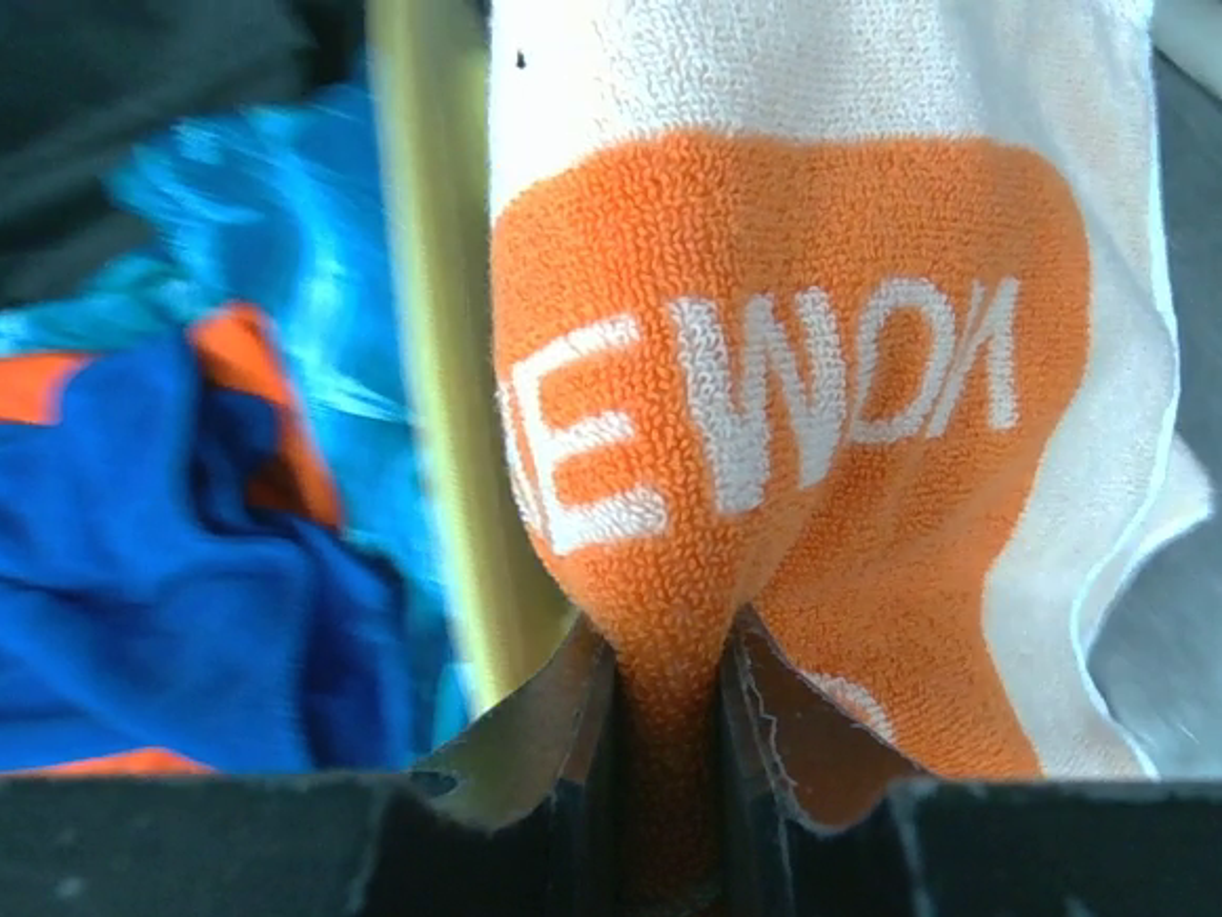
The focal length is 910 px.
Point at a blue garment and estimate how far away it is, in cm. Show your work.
Pixel: (64, 610)
Opposite edges: (94, 360), (105, 753)
Apparent size = √((105 − 94)² + (753 − 360)²) = 393 px
Physical size ≈ 14.1 cm
Distance = focal length × physical size / apparent size = 910 × 14.1 / 393 = 32.6 cm
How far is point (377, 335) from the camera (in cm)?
28.1
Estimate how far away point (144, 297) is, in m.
0.366
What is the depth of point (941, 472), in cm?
16.5
